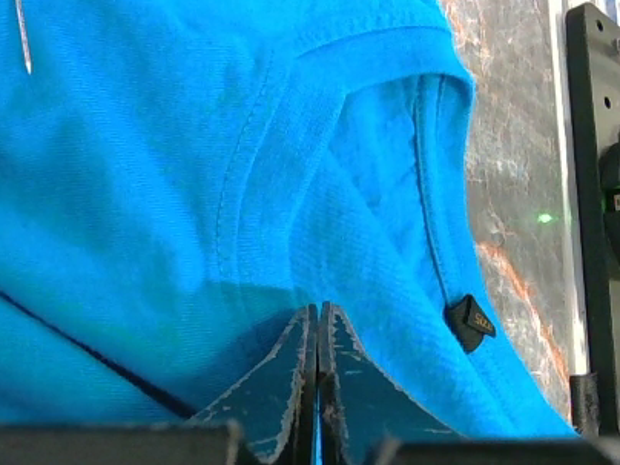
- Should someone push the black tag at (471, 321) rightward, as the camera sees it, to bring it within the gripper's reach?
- no
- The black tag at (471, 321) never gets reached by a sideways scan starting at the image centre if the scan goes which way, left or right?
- left
